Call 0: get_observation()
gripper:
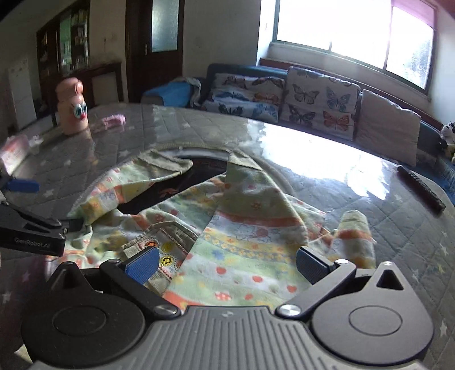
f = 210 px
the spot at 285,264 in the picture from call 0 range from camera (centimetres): 20
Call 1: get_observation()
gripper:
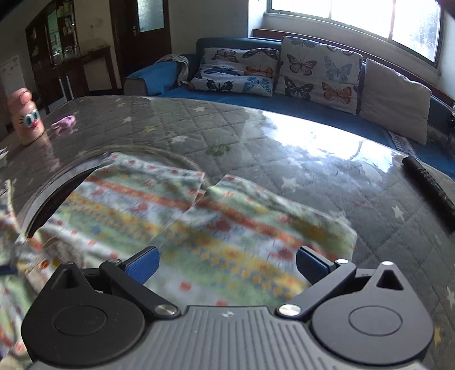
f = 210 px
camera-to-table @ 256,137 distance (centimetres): 31
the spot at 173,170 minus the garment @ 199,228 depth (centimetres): 6
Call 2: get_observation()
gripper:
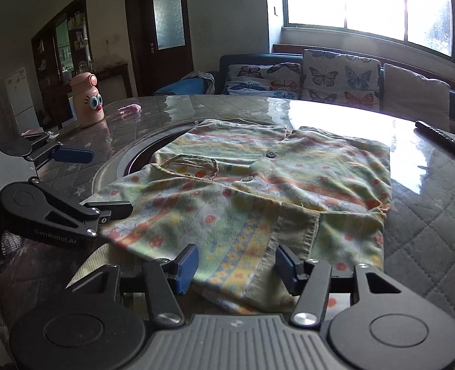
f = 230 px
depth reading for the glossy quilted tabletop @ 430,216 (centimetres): 18
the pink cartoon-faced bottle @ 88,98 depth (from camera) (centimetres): 51
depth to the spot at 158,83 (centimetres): 260
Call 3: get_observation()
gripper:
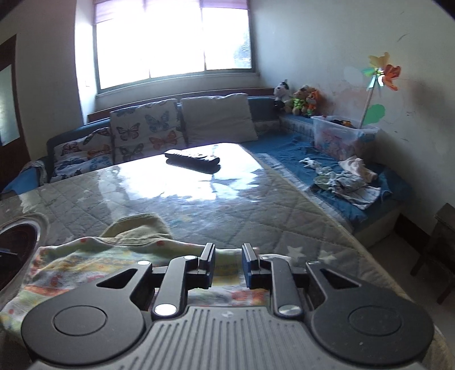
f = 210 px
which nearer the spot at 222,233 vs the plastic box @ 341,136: spot at 222,233
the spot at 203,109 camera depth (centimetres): 168
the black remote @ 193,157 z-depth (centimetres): 47
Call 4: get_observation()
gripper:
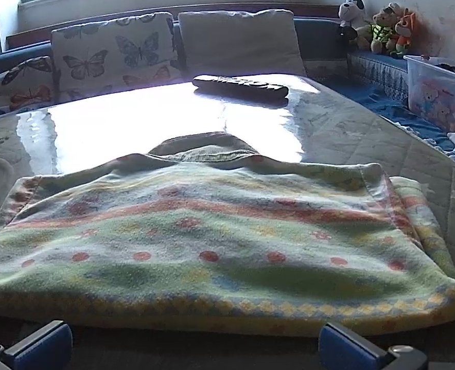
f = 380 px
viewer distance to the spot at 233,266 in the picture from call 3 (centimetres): 19
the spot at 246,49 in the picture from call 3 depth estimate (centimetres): 237
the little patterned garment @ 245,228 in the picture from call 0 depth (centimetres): 24
